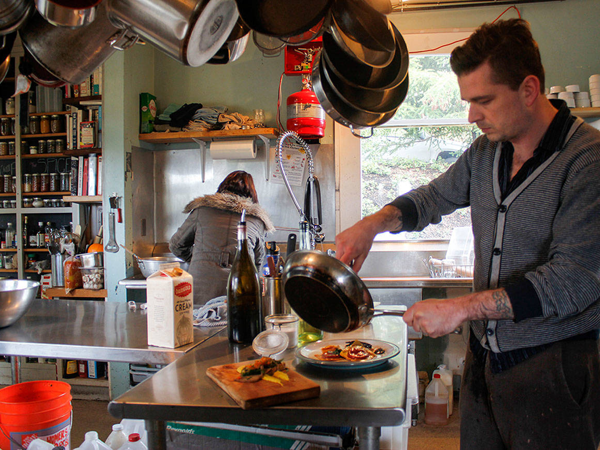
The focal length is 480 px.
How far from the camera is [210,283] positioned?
2.85 meters

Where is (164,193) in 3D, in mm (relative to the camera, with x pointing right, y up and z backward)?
(-1189, 279, -4264)

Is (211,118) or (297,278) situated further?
(211,118)

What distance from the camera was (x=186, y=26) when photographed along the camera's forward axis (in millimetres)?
1043

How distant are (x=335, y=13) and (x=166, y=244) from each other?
332cm

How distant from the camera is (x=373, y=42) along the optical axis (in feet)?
4.16

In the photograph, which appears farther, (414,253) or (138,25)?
(414,253)

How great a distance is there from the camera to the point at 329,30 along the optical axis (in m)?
1.35

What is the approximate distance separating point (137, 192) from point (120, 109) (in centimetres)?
66

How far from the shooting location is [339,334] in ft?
5.25

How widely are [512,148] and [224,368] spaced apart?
106 centimetres

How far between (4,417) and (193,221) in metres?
1.43

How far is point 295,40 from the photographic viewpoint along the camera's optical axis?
4.41 feet

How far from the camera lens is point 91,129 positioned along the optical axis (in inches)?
156

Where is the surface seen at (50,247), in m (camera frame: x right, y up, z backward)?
(-2.03, -0.18, -4.00)

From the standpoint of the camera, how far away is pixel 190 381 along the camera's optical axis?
1.20 meters

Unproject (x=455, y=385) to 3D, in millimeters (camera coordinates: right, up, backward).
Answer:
(1196, -1242, -3700)

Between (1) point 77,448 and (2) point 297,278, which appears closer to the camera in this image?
(2) point 297,278

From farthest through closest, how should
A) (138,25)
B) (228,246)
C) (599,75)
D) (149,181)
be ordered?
(149,181) > (599,75) > (228,246) > (138,25)

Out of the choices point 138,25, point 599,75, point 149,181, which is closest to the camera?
point 138,25

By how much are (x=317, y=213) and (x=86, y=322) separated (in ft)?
5.85

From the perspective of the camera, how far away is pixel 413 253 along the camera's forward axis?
387 centimetres

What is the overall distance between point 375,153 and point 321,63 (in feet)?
8.50
